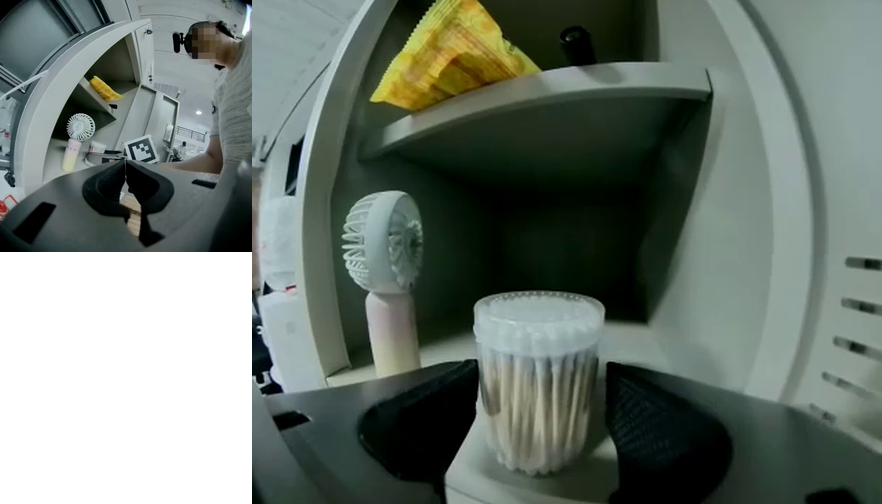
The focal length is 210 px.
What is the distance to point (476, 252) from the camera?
0.36 metres

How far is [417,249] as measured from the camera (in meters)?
0.11

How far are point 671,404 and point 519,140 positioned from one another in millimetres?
204

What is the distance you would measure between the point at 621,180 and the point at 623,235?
15.9 centimetres

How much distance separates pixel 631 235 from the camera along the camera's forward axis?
1.432 feet

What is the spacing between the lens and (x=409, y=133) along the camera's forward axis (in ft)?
0.41

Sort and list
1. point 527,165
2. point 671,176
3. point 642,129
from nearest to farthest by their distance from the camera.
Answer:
1. point 642,129
2. point 671,176
3. point 527,165

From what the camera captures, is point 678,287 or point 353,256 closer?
point 353,256

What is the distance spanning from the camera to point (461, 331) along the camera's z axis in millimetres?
225

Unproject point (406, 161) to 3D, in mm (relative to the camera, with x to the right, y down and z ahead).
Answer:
(-187, -112, 194)

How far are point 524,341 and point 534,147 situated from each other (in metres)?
0.19

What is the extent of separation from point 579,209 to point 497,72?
36.5cm

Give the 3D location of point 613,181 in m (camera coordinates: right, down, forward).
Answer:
(0.075, -0.112, 0.325)

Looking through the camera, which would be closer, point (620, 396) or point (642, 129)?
point (620, 396)

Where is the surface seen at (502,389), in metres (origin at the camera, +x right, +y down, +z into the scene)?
(-0.022, 0.050, 0.065)

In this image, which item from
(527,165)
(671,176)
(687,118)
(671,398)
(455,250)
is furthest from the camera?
(455,250)

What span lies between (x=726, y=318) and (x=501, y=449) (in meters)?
0.13

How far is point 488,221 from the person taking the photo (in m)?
0.41

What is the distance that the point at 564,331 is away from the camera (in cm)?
6.3

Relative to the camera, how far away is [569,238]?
470 mm

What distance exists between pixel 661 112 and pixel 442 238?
29.6 cm

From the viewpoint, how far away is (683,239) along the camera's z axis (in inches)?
6.65

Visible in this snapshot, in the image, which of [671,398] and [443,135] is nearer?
[671,398]
